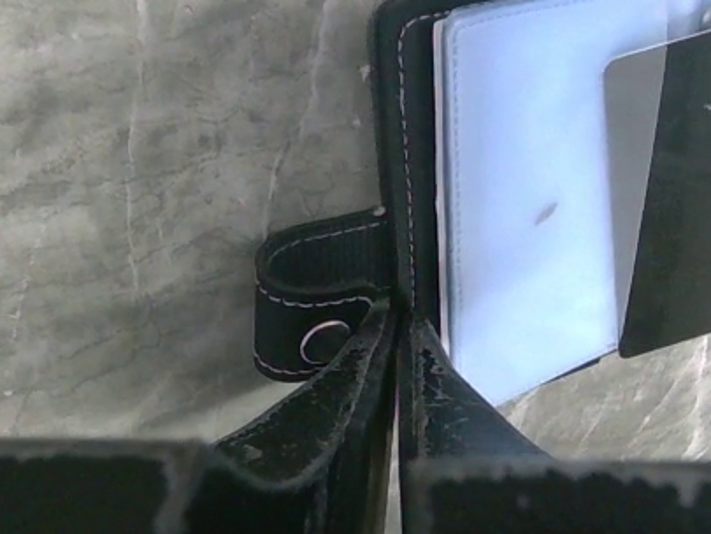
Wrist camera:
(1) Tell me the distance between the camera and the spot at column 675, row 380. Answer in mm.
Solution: Along the camera's viewing axis, the spot at column 675, row 380 is 212mm out.
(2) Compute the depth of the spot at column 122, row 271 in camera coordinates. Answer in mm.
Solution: The spot at column 122, row 271 sits 124mm from the camera.
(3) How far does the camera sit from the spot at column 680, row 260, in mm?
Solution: Seen from the camera, the spot at column 680, row 260 lies at a depth of 170mm.
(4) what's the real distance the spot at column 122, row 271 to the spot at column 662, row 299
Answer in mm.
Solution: The 3D distance between the spot at column 122, row 271 and the spot at column 662, row 299 comes to 133mm.
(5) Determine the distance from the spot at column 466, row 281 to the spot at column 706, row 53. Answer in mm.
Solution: The direct distance between the spot at column 466, row 281 and the spot at column 706, row 53 works out to 73mm.
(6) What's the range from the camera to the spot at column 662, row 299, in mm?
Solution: The spot at column 662, row 299 appears at a camera distance of 176mm.
